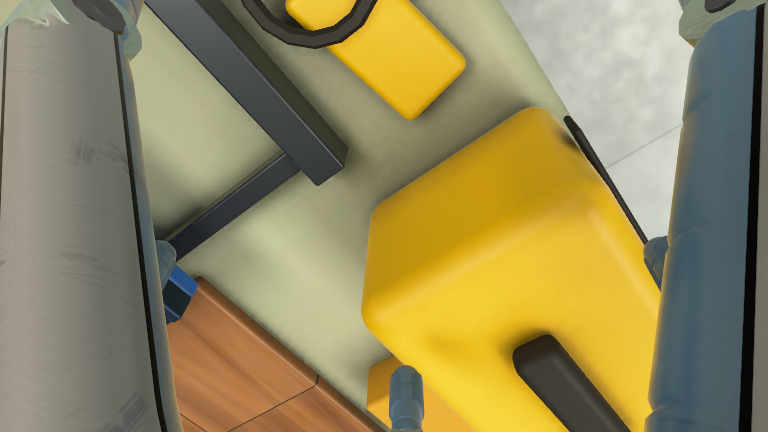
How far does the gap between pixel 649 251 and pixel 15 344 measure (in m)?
0.19

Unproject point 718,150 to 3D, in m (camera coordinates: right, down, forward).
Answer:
(0.035, -0.007, 0.051)

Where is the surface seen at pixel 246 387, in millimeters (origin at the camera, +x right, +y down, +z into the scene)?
(-121, 151, 436)

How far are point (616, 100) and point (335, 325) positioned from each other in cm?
90.2

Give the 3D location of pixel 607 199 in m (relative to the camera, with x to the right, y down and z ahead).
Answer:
(0.098, -0.007, 0.216)

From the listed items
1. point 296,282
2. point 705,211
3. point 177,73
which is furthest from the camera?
point 296,282

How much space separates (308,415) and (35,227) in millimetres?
447

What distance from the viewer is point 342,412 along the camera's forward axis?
450 mm

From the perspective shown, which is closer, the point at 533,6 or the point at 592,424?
the point at 592,424

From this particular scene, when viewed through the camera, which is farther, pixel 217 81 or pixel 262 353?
pixel 262 353

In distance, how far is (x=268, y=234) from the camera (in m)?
0.37

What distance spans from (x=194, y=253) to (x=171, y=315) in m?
0.09

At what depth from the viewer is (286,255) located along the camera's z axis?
1.241 ft

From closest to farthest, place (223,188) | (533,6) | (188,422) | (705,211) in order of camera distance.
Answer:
(705,211) → (223,188) → (188,422) → (533,6)

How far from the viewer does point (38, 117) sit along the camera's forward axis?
0.05m

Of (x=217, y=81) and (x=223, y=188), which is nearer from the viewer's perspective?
(x=217, y=81)

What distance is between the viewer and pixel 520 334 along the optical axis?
25.0 centimetres

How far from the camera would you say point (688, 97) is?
61 mm

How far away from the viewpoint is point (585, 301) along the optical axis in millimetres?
238

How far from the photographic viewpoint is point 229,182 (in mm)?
347

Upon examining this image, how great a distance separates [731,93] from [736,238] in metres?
0.02

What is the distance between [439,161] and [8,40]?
286 mm

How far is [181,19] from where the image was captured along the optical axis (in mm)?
262
